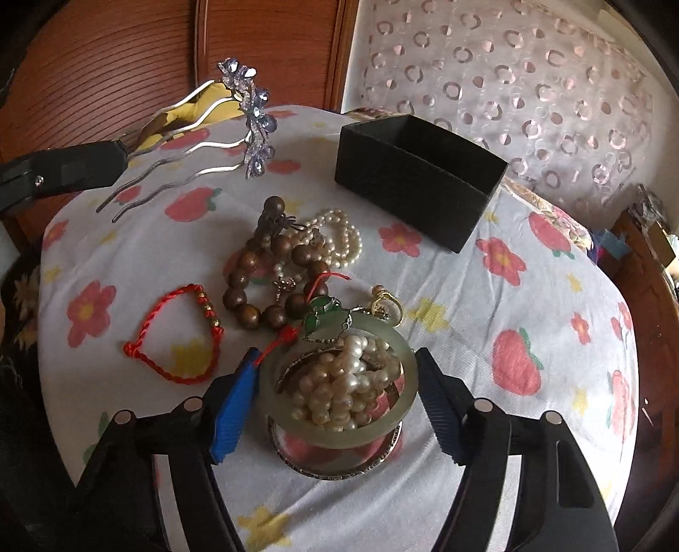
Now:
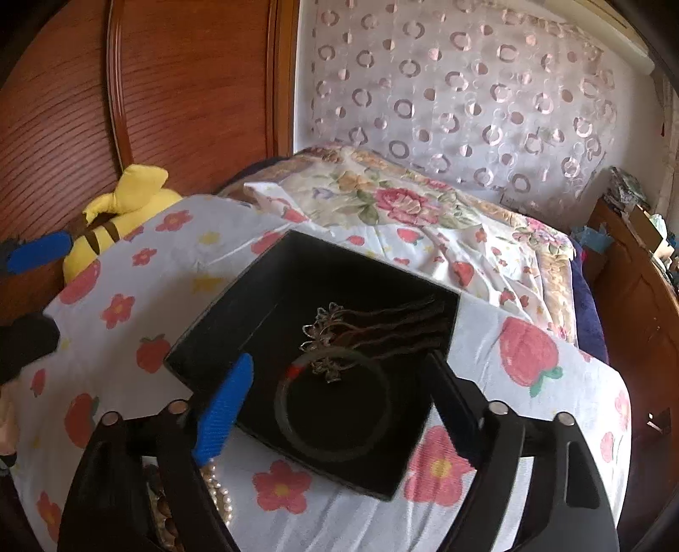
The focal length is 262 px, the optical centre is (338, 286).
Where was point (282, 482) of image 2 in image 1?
[401, 235]
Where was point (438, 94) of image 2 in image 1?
[486, 83]
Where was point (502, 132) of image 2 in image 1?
[541, 129]
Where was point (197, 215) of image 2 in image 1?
[301, 114]
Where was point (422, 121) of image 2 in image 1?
[468, 105]
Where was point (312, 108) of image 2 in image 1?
[365, 76]
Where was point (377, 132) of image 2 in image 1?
[424, 108]
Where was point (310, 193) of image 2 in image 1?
hidden
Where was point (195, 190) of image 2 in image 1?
hidden
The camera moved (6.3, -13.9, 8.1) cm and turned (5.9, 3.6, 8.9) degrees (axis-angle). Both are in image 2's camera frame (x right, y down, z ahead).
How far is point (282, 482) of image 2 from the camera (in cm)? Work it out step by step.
Match in image 1: (401, 235)
Lens distortion: too large to triangulate
Depth by eye ≈ 11.9 cm
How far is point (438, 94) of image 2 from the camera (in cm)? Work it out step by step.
Match in image 1: (486, 83)
Lens distortion: too large to triangulate
Depth by eye ≈ 130.4 cm
